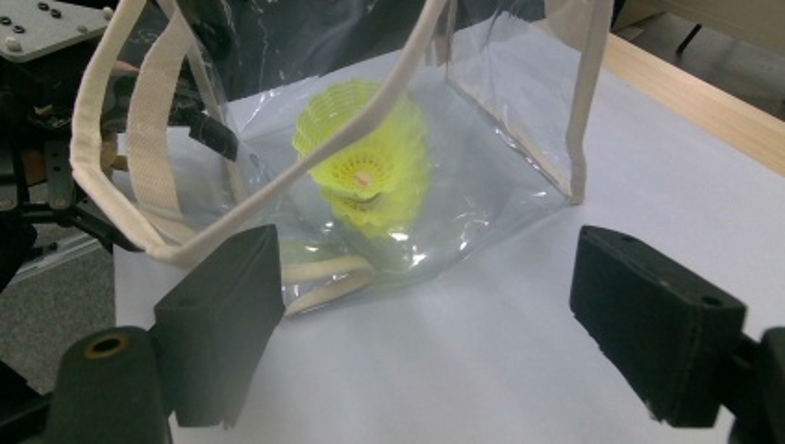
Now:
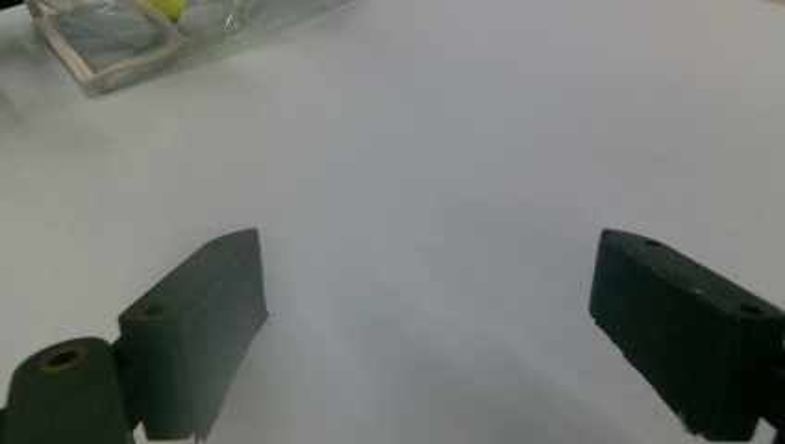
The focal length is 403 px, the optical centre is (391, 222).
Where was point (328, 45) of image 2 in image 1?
[531, 309]
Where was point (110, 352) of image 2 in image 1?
on the gripper
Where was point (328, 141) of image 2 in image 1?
out of view
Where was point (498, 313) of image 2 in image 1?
out of view
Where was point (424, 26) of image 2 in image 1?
hidden
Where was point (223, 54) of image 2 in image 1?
[411, 285]
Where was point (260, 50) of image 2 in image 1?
[451, 292]
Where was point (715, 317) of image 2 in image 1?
on the gripper
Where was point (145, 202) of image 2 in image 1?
out of view
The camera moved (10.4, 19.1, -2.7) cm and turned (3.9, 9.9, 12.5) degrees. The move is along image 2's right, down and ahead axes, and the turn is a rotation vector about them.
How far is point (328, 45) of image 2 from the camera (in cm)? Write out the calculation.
In image 1: (531, 309)
Lens distortion: small
Without the rotation = (531, 309) rotated by (-3.9, -9.9, -12.5) degrees = (476, 309)
Shift in y = 309 - 45 = 264 px
Pixels from centre = 309 - 222 = 87 px
Depth = (focal length × move down - pixels from centre × move ahead) / shift = (403 × 19.1 - 87 × (-2.7)) / 264 = (7697.3 - (-234.9)) / 264 = 7932.2 / 264 = 30.0 cm
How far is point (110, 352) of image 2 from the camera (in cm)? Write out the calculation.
In image 1: it moves with the camera, so can't triangulate
Depth by eye ≈ 6.2 cm
